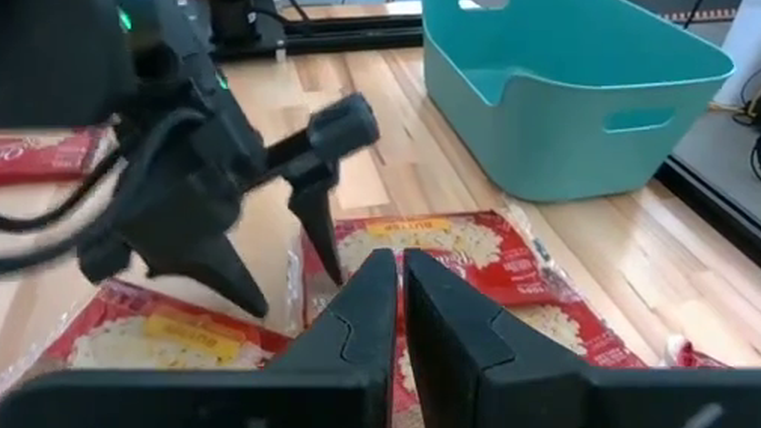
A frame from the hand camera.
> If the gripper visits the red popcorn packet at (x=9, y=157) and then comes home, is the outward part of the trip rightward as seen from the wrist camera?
No
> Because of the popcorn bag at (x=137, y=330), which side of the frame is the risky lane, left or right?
Left
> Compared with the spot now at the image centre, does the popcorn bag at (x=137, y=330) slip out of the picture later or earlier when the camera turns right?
Earlier
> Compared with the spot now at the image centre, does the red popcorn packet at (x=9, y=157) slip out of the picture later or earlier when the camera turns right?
Earlier
